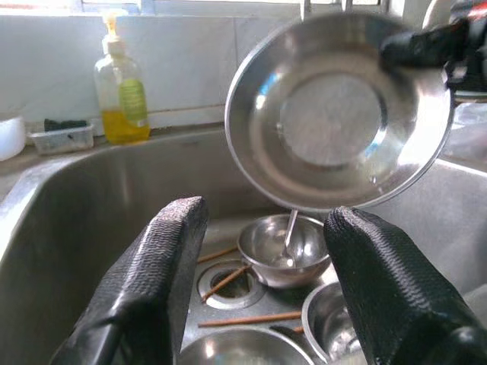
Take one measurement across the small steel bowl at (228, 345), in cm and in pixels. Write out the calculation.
Real span ~ 11.8 cm
Endpoints: (189, 345), (297, 345)
Span in the image = 297 - 189 = 108 px
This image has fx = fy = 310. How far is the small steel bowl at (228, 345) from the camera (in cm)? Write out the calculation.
Depth = focal length * real span / span in the image = 310 * 11.8 / 108 = 33.9 cm
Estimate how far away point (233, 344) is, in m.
0.359
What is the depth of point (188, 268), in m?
0.075
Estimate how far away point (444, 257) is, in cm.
36.3
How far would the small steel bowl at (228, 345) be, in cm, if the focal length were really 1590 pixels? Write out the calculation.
Depth = focal length * real span / span in the image = 1590 * 11.8 / 108 = 173.7 cm
